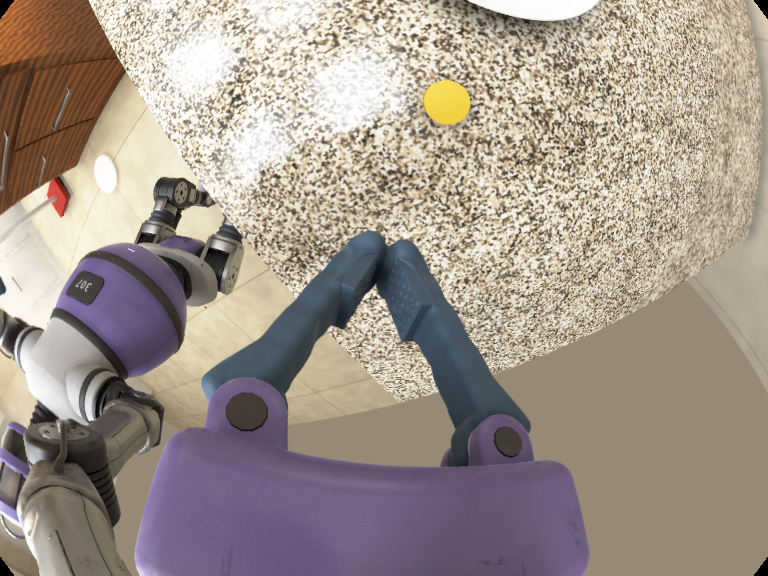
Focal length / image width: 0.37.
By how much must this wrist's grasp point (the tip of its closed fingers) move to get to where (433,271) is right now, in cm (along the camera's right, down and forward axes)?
(7.4, -1.1, 27.5)

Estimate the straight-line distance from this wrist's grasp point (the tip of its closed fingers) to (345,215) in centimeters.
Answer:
23.9

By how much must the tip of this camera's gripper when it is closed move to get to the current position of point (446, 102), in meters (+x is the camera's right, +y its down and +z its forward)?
(0.069, -0.189, 0.122)

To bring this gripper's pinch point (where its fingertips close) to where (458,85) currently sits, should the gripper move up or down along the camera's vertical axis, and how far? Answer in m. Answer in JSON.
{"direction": "up", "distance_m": 0.205}

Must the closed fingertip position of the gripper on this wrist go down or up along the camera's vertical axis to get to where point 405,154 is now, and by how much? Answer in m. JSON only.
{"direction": "up", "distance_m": 0.143}

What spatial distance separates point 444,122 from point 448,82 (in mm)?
47

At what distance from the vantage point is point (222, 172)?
309 millimetres

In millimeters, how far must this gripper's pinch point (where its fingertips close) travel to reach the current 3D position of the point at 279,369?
81

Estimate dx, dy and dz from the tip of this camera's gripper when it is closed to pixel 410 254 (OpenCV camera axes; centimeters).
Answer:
(1.2, -0.1, -1.6)

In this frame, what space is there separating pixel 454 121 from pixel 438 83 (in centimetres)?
4.7

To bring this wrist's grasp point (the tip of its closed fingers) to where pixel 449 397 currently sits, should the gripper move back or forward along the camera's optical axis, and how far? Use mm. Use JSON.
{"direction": "back", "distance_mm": 48}

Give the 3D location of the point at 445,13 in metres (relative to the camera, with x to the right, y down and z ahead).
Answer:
(0.066, -0.294, 0.195)

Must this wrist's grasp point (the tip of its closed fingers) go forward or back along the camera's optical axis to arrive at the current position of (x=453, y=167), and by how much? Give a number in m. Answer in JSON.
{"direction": "forward", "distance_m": 0.178}

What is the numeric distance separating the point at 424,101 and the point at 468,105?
50 millimetres

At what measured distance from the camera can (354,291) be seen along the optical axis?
0.314 ft

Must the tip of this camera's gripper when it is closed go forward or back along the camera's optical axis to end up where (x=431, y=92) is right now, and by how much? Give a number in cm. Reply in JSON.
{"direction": "forward", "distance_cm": 11.5}

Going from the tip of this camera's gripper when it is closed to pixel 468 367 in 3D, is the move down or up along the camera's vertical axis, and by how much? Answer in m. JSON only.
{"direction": "down", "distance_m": 0.038}

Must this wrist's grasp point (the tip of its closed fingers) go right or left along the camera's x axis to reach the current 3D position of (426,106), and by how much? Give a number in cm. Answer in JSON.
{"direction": "right", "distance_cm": 4.7}

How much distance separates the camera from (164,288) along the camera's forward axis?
549mm

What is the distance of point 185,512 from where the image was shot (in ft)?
0.08
